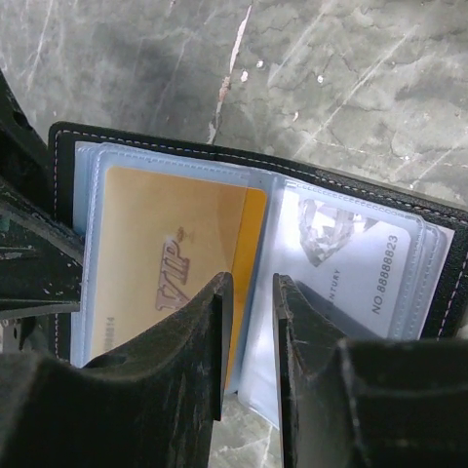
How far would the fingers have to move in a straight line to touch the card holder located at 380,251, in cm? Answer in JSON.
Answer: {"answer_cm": 4.6}
